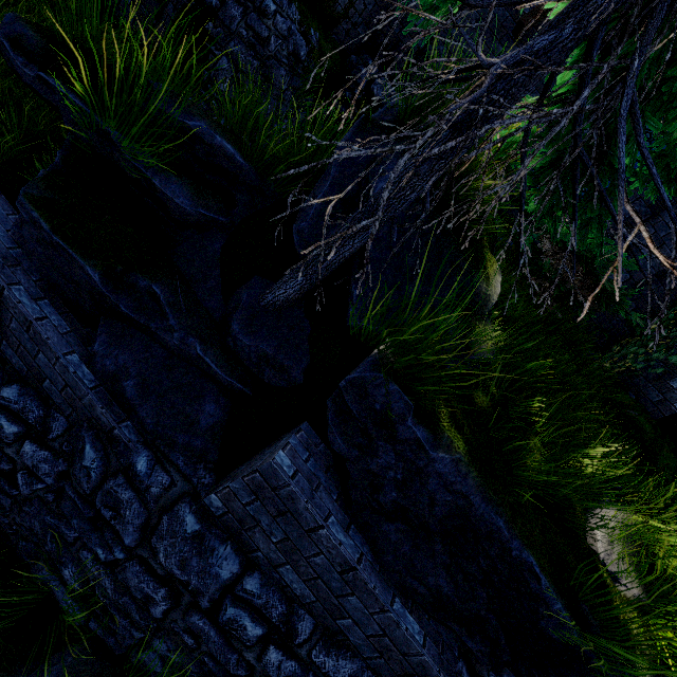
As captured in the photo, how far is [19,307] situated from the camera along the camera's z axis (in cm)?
287

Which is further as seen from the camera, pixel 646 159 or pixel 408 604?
pixel 408 604

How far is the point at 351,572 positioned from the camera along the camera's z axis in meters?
2.35

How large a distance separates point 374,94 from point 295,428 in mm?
7869

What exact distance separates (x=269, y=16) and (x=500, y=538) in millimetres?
7374

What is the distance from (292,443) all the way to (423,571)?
131 centimetres

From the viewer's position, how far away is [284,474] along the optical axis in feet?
7.52

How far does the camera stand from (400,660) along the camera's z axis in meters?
2.45

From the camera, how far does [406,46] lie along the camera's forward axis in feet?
5.99

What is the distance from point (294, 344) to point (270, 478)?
3.67 ft

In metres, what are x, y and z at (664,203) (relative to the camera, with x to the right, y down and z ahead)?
(1.67, -0.69, 1.74)

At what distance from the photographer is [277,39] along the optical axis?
5504 millimetres

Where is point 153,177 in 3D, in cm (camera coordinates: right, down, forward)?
(-165, -144, 303)

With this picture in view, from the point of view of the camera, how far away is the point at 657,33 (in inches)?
77.1

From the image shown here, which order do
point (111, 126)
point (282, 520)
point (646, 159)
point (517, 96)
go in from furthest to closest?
point (111, 126) → point (282, 520) → point (517, 96) → point (646, 159)

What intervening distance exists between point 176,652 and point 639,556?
158 inches

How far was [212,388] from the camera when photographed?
3084 millimetres

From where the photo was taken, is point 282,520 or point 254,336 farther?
point 254,336

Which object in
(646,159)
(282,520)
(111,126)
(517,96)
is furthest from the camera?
(111,126)

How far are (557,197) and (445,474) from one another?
8.52 feet

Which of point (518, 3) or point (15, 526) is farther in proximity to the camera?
point (15, 526)

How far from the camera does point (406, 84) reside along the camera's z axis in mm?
2744

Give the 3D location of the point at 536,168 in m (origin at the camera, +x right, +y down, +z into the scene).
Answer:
(1.77, -1.51, 3.02)
